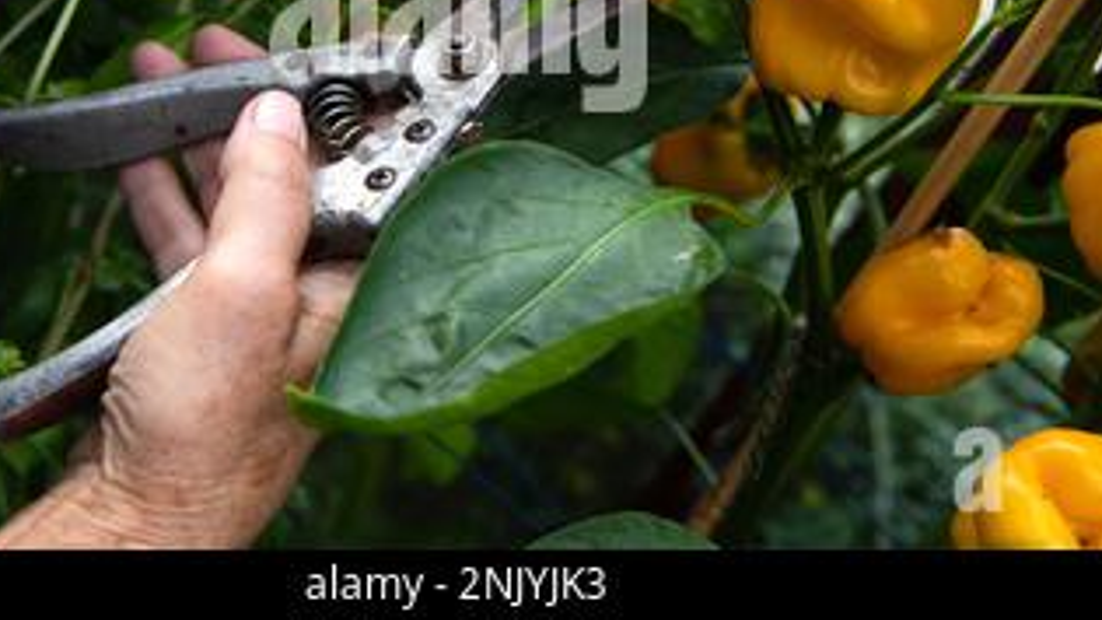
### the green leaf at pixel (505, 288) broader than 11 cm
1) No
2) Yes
1

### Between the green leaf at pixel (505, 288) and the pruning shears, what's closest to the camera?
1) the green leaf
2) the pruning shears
1

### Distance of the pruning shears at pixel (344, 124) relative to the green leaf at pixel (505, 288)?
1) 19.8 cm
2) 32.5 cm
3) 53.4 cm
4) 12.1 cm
4

